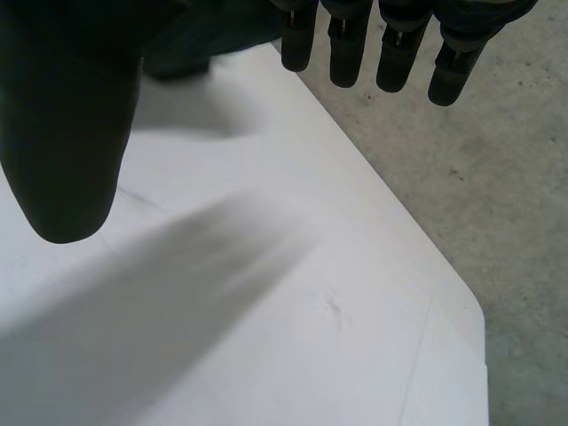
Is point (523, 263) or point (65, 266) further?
point (523, 263)

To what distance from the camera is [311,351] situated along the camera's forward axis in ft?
0.93

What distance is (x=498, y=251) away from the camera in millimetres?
614

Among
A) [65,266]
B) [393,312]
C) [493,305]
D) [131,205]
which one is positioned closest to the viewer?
[65,266]

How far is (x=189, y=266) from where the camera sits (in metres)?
0.26

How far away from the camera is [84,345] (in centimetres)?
18.2

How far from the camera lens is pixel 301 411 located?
9.56 inches

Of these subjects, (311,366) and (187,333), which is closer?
(187,333)

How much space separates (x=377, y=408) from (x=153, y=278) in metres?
0.22

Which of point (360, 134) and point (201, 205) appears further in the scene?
point (360, 134)

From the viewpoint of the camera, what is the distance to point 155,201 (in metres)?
0.27

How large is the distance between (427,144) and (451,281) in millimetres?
246

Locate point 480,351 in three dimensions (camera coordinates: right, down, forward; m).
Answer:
(0.301, 0.212, 0.522)

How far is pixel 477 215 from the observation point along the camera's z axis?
613mm

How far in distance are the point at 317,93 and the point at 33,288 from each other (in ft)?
1.99

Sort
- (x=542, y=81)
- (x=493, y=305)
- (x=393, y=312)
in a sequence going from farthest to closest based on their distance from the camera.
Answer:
1. (x=493, y=305)
2. (x=542, y=81)
3. (x=393, y=312)

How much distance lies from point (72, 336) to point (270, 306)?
0.14 m

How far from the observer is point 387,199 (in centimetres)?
63.7

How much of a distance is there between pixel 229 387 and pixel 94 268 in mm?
111

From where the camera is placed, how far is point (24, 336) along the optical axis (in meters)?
0.17

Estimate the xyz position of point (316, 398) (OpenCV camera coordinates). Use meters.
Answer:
(0.027, 0.141, 0.259)

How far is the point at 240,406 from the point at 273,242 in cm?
15.3

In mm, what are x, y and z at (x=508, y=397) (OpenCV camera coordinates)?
(452, 372, 689)
